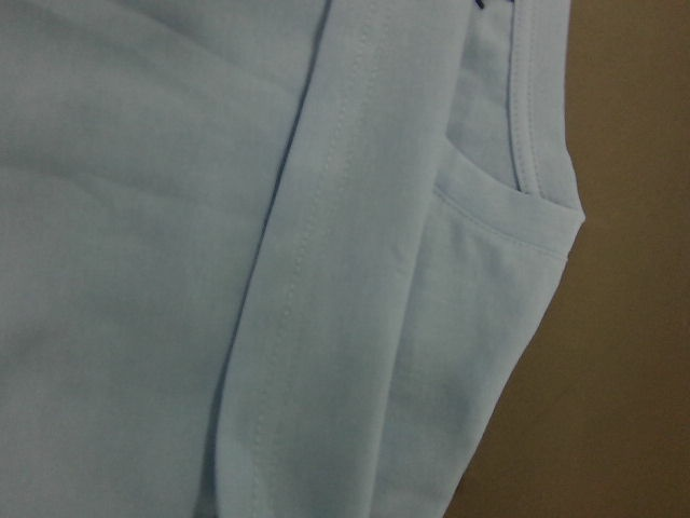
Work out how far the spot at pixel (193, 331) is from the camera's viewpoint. About 14.4 cm.
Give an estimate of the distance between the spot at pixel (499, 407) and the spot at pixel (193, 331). ~10.7 cm
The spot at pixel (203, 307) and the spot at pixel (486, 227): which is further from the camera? My answer is the spot at pixel (486, 227).
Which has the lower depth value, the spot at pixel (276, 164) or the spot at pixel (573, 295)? Should be the spot at pixel (276, 164).
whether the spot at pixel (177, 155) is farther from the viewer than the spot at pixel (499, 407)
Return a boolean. False
